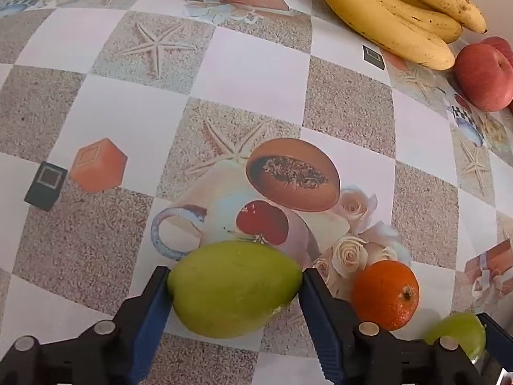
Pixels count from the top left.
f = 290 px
**For a two-finger grasp, how wide is the green fruit? No need to be exact.**
2 in

**Of the green fruit and the tablecloth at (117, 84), which has the smaller depth?
[A] the tablecloth
[B] the green fruit**
[B]

**Give me the direct distance from the tablecloth to the green fruit at (234, 295).
[A] 5 in
[B] 10 in**
[A]

